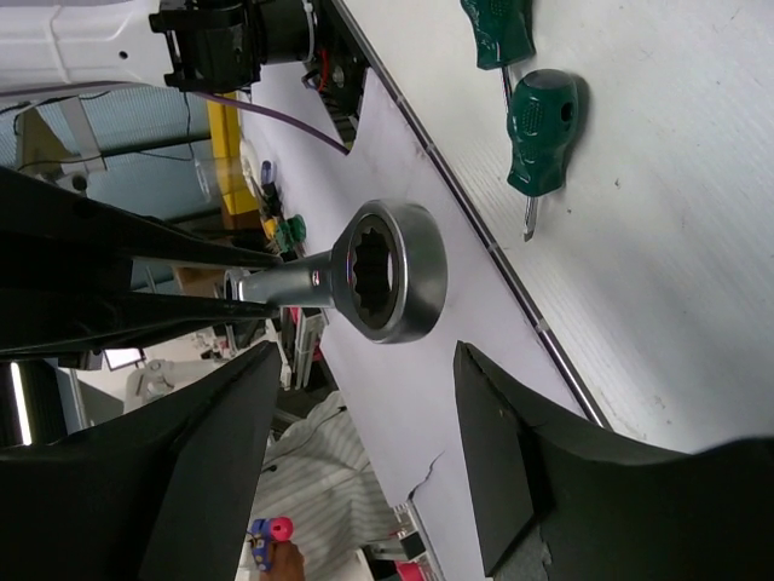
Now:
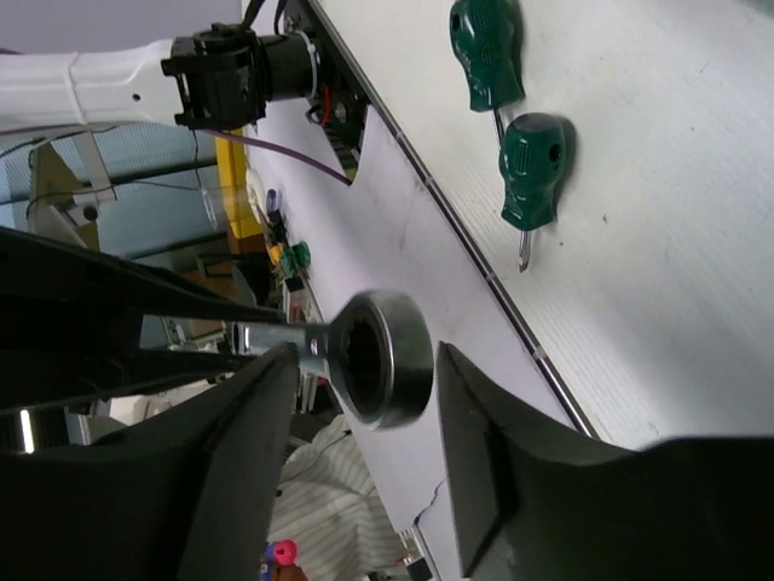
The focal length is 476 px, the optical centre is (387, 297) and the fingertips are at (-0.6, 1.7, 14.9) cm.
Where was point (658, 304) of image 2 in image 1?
[670, 272]
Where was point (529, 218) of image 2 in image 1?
[536, 183]
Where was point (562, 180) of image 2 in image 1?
[573, 143]
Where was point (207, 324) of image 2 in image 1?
[197, 288]
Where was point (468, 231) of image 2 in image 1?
[470, 200]
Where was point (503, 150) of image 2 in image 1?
[511, 112]
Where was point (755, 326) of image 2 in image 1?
out of view
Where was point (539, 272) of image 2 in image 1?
[545, 241]
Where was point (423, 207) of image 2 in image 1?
[424, 175]
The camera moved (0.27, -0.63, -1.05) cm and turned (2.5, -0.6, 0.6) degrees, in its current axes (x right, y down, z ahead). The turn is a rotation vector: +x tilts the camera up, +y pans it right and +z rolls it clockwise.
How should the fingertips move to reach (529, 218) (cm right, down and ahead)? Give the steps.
Same point in image 1: (536, 183)
Lens distortion: small
Without the rotation = (536, 183) rotated by (-2.5, 0.6, -0.6) degrees = (539, 203)
Shift in y = 203 - 218 = -15 px
Pixels from centre = 203 - 297 = -94 px
Depth = (focal length * move down - pixels from centre * move ahead) / shift = (476 * (-0.63) - (-94) * (-1.05)) / (-15) = (-299.88 - 98.7) / (-15) = -398.58 / (-15) = 26.6 cm
Right of the camera = (x - centre x) * depth / focal length = (529 - 387) * 26.6 / 476 = 7.9 cm
Down from the camera = (y - centre y) * depth / focal length = (218 - 297) * 26.6 / 476 = -4.4 cm
From the fingertips = (right, down, depth) - fingertips = (7.9, -4.4, 26.6) - (-0.6, 1.7, 14.9) = (8.5, -6.1, 11.7) cm
Is that point where the fingertips would close? no
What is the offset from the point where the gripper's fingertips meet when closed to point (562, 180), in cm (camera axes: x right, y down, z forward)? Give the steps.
Same point in image 1: (573, 143)
Lens distortion: small
Without the rotation = (573, 143) rotated by (-2.5, 0.6, -0.6) degrees = (575, 163)
Shift in y = 163 - 180 = -17 px
Pixels from centre = 163 - 297 = -134 px
Depth = (focal length * move down - pixels from centre * move ahead) / shift = (476 * (-0.63) - (-134) * (-1.05)) / (-17) = (-299.88 - 140.7) / (-17) = -440.58 / (-17) = 25.9 cm
Right of the camera = (x - centre x) * depth / focal length = (562 - 387) * 25.9 / 476 = 9.5 cm
Down from the camera = (y - centre y) * depth / focal length = (180 - 297) * 25.9 / 476 = -6.4 cm
From the fingertips = (right, down, depth) - fingertips = (9.5, -6.4, 25.9) - (-0.6, 1.7, 14.9) = (10.1, -8.1, 11.0) cm
Is that point where the fingertips would close? no
